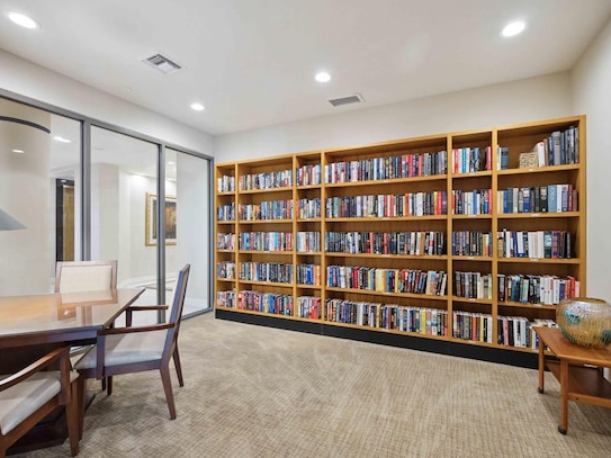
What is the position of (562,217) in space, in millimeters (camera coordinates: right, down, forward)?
(2441, -106, 2605)

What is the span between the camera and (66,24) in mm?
2204

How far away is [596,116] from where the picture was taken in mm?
2116

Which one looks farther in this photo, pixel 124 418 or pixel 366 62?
pixel 366 62

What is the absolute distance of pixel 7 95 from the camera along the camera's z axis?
102 inches

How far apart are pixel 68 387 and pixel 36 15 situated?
2.48 metres

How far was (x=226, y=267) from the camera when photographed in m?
4.25

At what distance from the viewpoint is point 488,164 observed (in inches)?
106

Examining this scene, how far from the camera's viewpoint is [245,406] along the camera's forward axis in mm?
2096

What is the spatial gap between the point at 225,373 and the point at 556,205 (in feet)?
10.8

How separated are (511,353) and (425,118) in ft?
8.31

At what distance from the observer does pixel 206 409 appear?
2.08 meters

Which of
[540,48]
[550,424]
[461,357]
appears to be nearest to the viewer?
[550,424]

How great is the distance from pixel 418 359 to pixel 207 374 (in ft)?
6.52

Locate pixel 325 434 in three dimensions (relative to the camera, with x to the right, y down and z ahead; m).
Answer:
(0.13, 1.28, 1.78)

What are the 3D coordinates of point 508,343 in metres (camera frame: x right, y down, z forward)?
(1.89, 1.07, 2.58)

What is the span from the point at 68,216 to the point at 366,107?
3.46 m

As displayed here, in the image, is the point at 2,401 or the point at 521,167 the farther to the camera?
the point at 521,167

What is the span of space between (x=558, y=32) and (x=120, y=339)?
394 cm

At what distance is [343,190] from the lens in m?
3.69

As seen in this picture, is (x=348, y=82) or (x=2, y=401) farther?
(x=348, y=82)

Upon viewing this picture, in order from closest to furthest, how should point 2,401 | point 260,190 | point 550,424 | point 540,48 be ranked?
point 2,401
point 550,424
point 540,48
point 260,190

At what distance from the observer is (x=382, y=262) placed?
3468 mm
